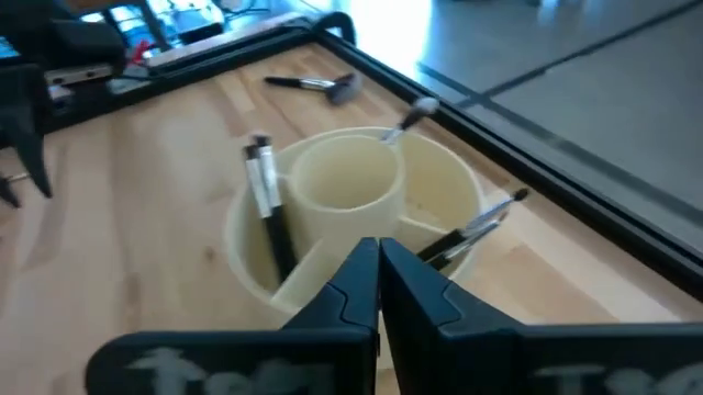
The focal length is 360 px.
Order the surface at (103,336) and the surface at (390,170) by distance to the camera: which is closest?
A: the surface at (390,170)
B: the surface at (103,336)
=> A
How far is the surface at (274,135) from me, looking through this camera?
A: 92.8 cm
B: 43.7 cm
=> B
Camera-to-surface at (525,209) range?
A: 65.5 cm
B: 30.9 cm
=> B
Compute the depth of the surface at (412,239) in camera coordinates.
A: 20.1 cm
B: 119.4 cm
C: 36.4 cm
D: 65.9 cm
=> A
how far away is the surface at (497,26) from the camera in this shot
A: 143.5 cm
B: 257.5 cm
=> B
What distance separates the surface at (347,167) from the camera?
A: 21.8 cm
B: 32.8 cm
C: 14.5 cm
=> A
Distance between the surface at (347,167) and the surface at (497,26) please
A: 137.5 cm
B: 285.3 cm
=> B
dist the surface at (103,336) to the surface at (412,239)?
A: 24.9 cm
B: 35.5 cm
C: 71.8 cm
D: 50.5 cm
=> A
